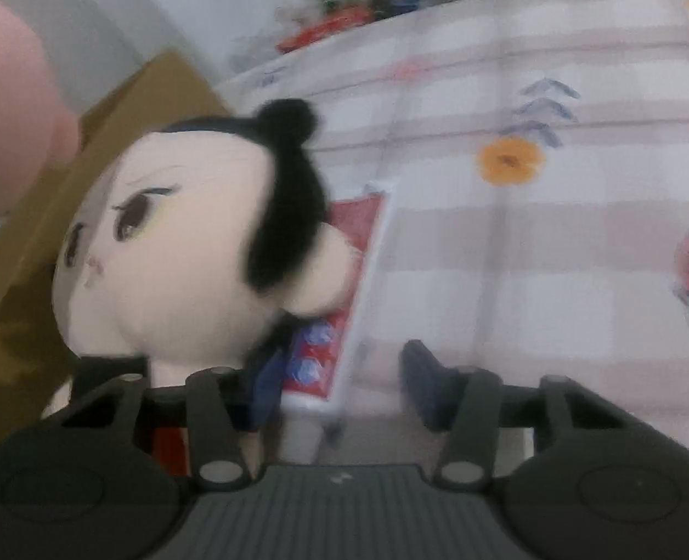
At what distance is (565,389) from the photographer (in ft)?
0.275

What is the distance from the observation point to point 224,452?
66mm

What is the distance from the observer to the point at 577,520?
4.5cm

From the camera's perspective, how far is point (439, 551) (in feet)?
0.144

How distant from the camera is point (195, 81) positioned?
0.345m

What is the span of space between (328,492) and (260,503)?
0.41 inches

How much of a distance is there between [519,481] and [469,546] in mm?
16

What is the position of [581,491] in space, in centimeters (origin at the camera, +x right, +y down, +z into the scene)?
(3.7, 3.3, 5.0)

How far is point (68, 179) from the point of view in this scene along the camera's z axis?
24.0 cm

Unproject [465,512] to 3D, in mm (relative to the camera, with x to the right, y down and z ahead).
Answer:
(18, 34, 51)

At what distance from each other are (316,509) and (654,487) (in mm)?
55

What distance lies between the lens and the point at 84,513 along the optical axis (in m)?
0.045

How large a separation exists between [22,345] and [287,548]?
0.811 ft

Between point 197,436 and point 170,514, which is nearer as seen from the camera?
point 170,514

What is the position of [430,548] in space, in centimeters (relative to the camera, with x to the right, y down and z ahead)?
(1.1, 3.5, 4.5)

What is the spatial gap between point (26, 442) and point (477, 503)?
80 mm

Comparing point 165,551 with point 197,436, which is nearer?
point 165,551

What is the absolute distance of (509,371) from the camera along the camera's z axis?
0.148 m

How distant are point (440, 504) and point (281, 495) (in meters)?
0.024

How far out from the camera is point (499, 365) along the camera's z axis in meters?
0.151
